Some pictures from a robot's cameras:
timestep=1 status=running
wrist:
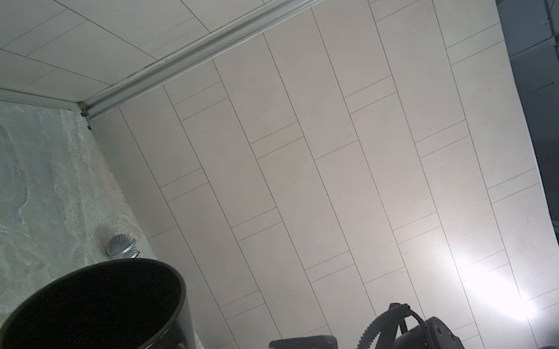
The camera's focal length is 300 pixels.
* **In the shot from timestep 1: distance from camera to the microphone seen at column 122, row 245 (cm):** 59
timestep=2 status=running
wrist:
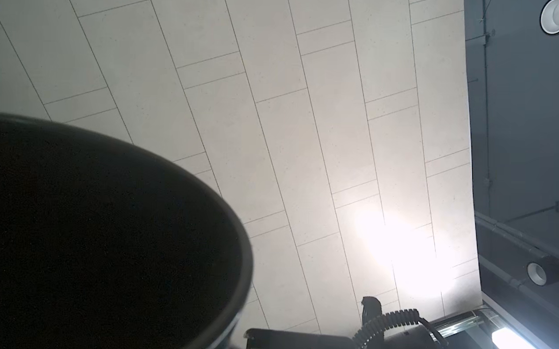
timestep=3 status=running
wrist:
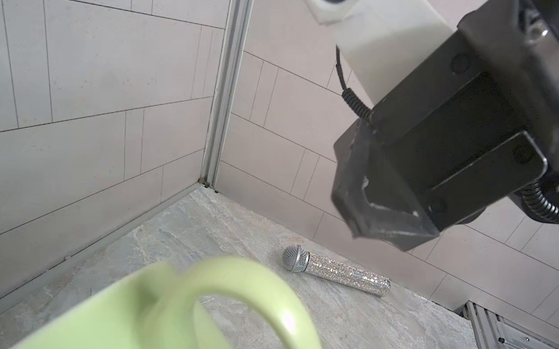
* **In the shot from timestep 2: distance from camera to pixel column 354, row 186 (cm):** 70
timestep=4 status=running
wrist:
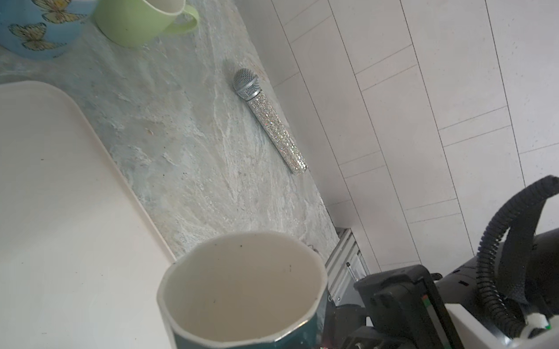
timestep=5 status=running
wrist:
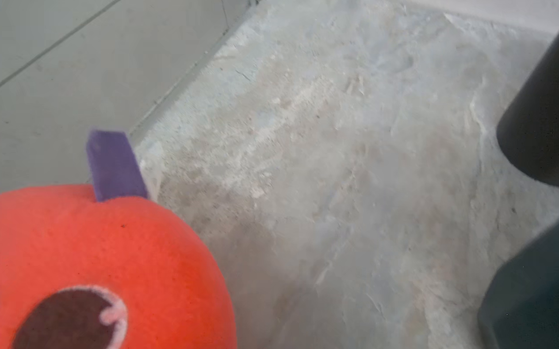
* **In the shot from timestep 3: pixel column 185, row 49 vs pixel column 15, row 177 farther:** pixel column 185, row 49
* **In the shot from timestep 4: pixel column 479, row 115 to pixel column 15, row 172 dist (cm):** 71
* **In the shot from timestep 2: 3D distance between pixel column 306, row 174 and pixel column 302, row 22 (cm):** 29
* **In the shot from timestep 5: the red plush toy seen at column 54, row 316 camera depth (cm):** 8
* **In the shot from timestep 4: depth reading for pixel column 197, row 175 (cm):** 50
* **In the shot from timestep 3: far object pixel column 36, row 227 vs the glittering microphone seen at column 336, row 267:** glittering microphone seen at column 336, row 267
